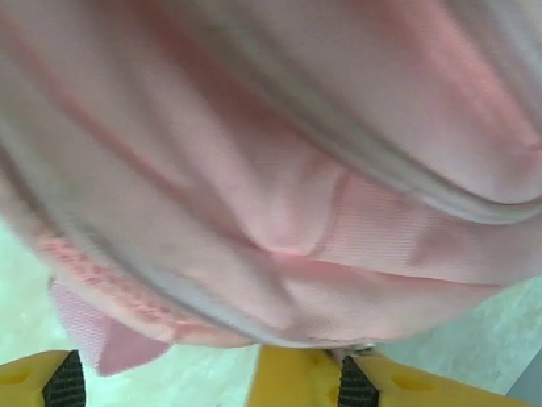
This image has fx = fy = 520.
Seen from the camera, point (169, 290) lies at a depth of 103 mm.
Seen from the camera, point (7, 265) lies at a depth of 167 mm.
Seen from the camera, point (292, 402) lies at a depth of 152 mm.
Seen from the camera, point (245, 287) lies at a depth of 112 mm.
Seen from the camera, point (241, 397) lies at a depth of 296 mm.
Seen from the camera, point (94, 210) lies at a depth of 88 mm.
